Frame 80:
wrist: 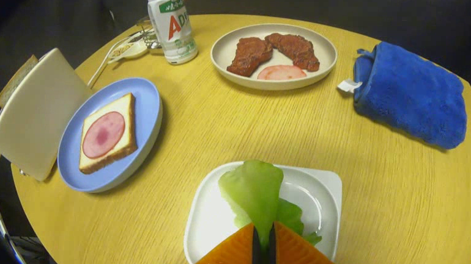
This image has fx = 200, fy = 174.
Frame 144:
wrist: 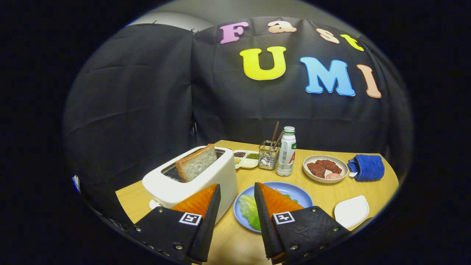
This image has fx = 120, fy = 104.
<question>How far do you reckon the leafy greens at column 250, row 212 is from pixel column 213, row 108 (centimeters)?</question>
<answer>75.2</answer>
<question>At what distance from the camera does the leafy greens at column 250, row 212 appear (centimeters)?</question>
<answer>22.5</answer>
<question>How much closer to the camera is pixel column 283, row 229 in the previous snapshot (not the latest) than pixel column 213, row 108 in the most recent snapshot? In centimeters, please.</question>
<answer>69.5</answer>
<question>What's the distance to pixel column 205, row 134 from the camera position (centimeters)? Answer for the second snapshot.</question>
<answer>89.5</answer>
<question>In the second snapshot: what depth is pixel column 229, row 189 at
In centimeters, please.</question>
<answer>25.7</answer>
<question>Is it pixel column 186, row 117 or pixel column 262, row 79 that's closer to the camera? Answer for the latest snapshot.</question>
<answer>pixel column 262, row 79</answer>
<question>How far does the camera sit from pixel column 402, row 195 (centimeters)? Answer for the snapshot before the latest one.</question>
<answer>15.7</answer>
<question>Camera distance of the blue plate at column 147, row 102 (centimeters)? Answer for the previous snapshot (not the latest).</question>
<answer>27.5</answer>
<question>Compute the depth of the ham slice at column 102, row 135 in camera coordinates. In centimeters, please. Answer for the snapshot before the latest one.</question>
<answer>24.4</answer>
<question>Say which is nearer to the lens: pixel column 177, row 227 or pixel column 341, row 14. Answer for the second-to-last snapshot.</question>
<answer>pixel column 177, row 227</answer>
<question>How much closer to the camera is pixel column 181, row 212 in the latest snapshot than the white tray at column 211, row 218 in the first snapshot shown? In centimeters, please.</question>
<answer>11.8</answer>
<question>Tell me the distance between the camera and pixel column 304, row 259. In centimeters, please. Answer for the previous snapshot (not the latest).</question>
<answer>7.8</answer>
